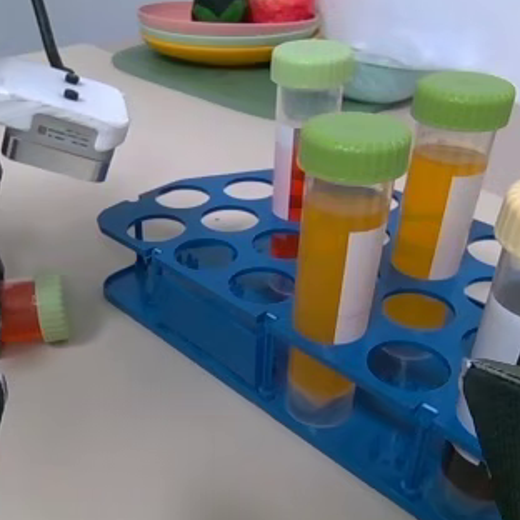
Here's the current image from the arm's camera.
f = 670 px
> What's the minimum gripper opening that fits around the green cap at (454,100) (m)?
Approx. 0.036 metres
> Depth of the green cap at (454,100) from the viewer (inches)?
Approx. 9.1 inches
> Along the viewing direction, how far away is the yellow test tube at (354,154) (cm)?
Approx. 20.2 centimetres
